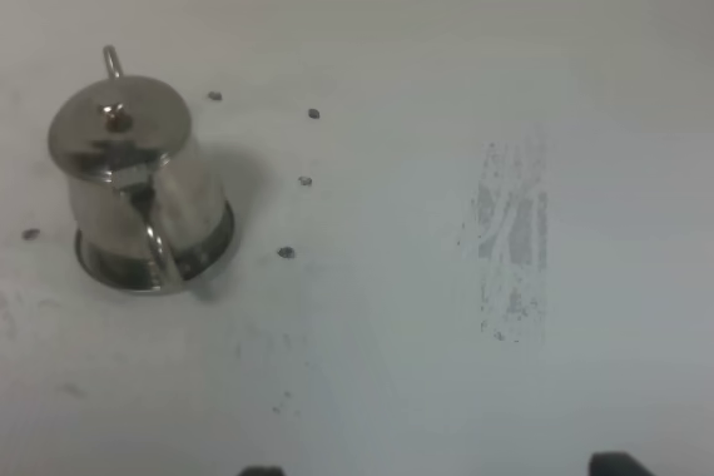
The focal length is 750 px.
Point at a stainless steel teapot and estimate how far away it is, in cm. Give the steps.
Location: (152, 212)
Edges: (91, 84), (177, 289)
Size in the image = √((177 − 91)² + (289 − 84)²) = 222 px
Physical size ≈ 11.8 cm
Distance = focal length × physical size ÷ size in the image = 750 × 11.8 ÷ 222 = 39.9 cm
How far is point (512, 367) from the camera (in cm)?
41.7
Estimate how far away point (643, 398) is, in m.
0.405
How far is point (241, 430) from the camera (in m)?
0.394
